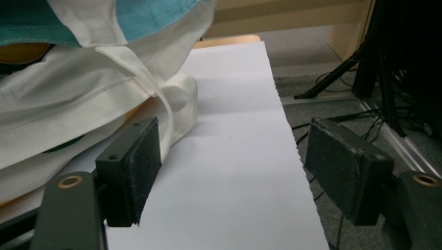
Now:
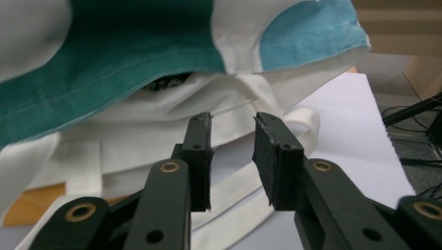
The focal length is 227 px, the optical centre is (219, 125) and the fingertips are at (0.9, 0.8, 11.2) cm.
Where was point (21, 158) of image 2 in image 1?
out of view
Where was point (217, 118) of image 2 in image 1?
[94, 99]
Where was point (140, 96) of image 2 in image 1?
out of view
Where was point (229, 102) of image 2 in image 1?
[104, 82]
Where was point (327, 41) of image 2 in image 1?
[178, 1]
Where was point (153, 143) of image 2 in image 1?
[22, 138]
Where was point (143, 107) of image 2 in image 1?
out of view
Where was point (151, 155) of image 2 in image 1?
[20, 153]
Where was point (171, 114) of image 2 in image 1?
[29, 100]
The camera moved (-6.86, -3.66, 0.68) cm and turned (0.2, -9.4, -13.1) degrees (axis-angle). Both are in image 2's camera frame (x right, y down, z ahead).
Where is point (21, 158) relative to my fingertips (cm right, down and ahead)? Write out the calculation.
In image 1: out of view, so can't triangulate
Estimated depth ≈ 14.3 cm
Right of the camera ≈ -12.7 cm
Down from the camera ≈ 2.1 cm
Offset = (right, down, depth) − fingertips = (-12.7, 2.1, 14.3) − (0.9, 0.8, 11.2) = (-13.6, 1.3, 3.1) cm
Between the fingers? no
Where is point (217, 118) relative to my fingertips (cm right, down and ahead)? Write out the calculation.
In image 1: (94, 99)
Lens distortion: small
Without the rotation = (94, 99) rotated by (-0.2, 9.4, 13.1) degrees = (147, 80)
Shift in x = 147 − 217 = -70 px
Pixels from centre = 147 − 219 = -72 px
Depth = (focal length × move right − pixels from centre × move ahead) / shift = (227 × (-6.86) − (-72) × 0.68) / (-70) = (-1557.22 − (-48.96)) / (-70) = -1508.26 / (-70) = 21.5 cm
Right of the camera = (x − centre x) × depth / focal length = (217 − 219) × 21.5 / 227 = -0.2 cm
Down from the camera = (y − centre y) × depth / focal length = (118 − 125) × 21.5 / 227 = -0.7 cm
Offset = (right, down, depth) − fingertips = (-0.2, -0.7, 21.5) − (0.9, 0.8, 11.2) = (-1.1, -1.5, 10.3) cm
Between the fingers? no
